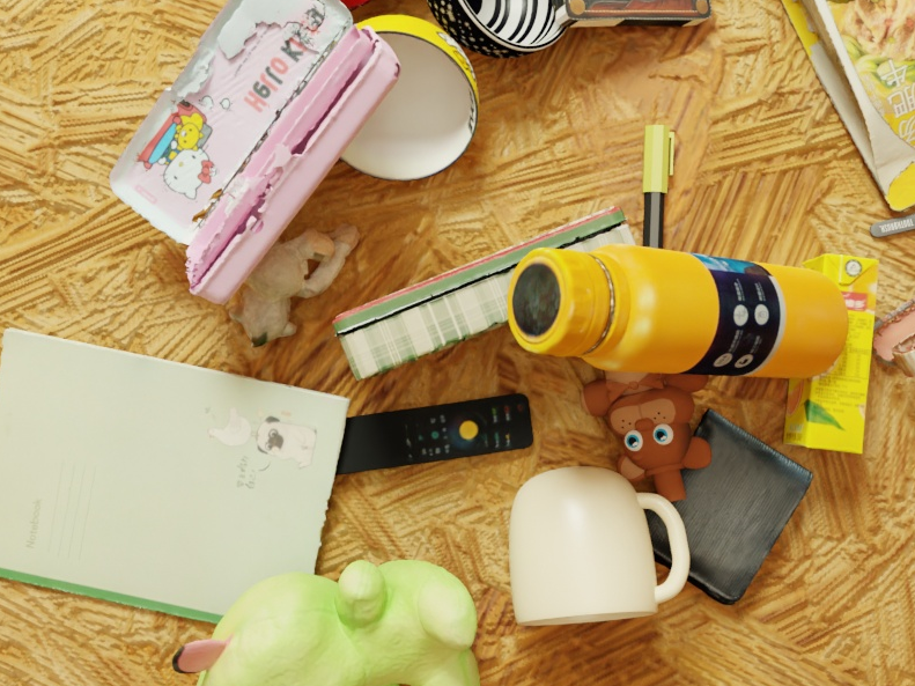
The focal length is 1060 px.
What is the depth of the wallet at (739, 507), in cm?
75.1
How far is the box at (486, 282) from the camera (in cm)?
72.5
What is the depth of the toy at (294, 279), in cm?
76.0
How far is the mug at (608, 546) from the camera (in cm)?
71.3
